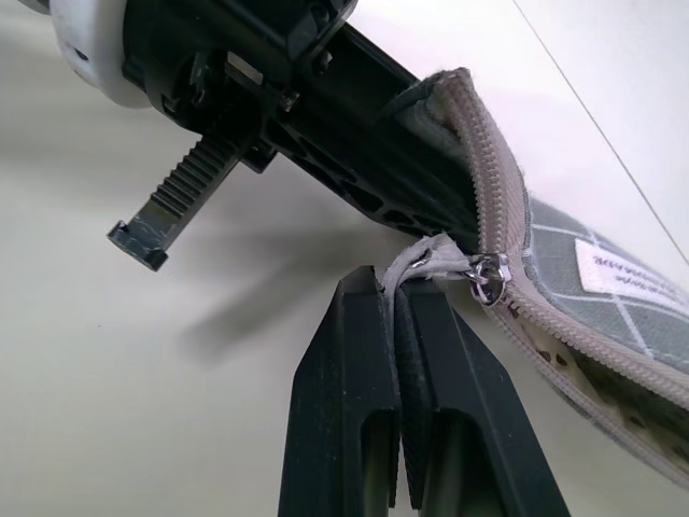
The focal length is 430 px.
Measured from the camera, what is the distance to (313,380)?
6.5 cm

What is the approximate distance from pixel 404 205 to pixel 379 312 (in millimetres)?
40

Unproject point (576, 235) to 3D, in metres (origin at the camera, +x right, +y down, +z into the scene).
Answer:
(0.067, -0.007, 0.120)

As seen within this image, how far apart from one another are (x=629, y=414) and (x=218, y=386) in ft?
0.344

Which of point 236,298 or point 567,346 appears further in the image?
point 236,298

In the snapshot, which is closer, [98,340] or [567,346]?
[567,346]

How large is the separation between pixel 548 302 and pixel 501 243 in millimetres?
17

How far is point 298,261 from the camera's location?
0.148 metres

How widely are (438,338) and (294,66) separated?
2.51 inches

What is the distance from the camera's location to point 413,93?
0.090 meters

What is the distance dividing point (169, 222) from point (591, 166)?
240 mm

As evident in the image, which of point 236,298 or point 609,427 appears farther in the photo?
point 236,298

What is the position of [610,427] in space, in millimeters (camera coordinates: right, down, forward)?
(61, 38, 95)

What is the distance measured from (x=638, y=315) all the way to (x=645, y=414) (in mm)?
26

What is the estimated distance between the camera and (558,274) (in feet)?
0.349

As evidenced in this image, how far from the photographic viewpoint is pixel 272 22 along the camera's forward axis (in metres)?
0.082

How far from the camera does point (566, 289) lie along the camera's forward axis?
4.04 inches

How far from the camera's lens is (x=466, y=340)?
0.228 feet

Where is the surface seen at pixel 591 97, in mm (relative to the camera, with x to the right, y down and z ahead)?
(170, -109, 285)

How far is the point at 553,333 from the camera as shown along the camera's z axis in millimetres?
83

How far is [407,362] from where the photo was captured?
6.8 centimetres
